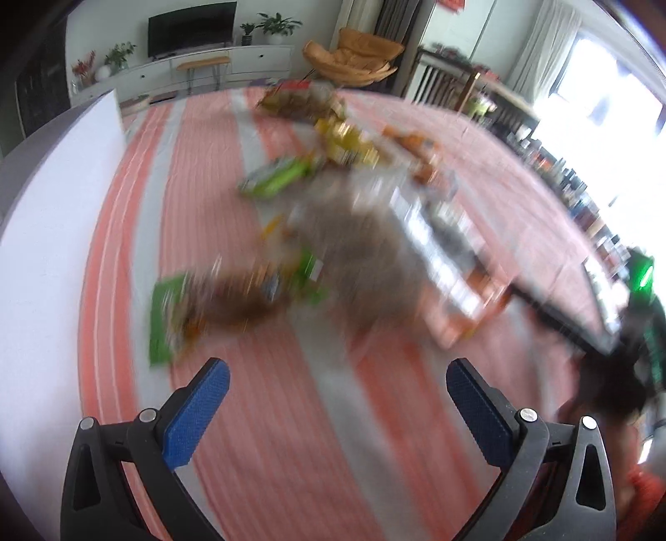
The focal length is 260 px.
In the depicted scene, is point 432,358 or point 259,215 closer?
point 432,358

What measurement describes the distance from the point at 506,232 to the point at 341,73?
175.4 centimetres

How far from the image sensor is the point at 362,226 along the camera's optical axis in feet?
0.535

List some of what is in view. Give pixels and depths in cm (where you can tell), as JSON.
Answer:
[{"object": "white board", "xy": [54, 233]}, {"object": "green packet", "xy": [279, 179], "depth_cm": 21.0}, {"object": "brownish bag", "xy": [366, 250], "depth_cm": 15.9}]

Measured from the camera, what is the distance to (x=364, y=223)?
0.536ft

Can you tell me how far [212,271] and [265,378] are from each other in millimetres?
83

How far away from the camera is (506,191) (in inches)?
14.31

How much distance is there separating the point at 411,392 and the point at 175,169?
30.1cm

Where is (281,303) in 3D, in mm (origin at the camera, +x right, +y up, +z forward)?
(-33, -11, 147)

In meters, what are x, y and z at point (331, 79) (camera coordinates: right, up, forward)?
(-0.046, 1.489, 1.413)

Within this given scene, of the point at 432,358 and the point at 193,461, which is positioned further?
the point at 432,358

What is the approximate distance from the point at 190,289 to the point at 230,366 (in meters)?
0.060

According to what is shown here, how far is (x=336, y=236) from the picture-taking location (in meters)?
0.166

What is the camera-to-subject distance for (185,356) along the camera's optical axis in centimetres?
13.0

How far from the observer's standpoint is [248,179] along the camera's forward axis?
206 mm

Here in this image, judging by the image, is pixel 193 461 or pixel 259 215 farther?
pixel 259 215

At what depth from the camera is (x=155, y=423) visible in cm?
5.5

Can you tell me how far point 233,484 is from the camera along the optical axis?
10.0 cm
